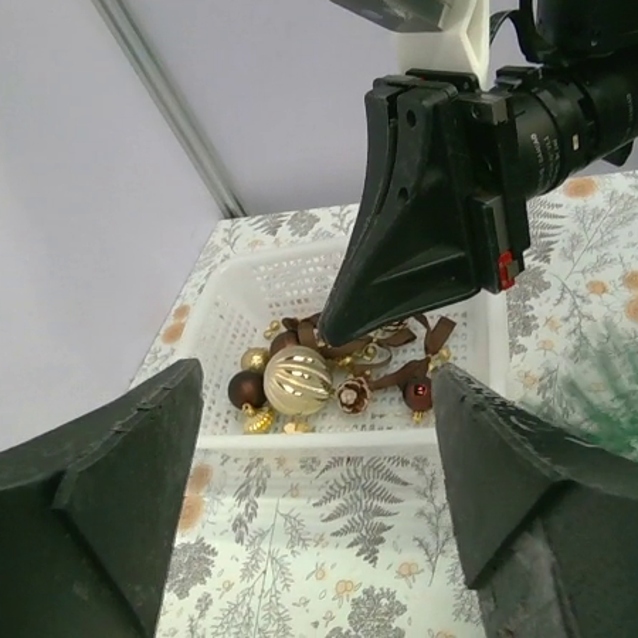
Q1. Measured side to side, is the gold bauble at (x=298, y=377) larger than 6 inches? Format: JSON
A1. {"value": false}

Q2. Who is nearer to the camera, the floral cloth at (x=298, y=547) or the white basket at (x=260, y=288)? Format: JSON
A2. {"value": "floral cloth"}

Q3. From this vantage point, how far off is the gold bauble at (x=298, y=377) (inches)? Format: JSON
A3. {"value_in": 22.7}

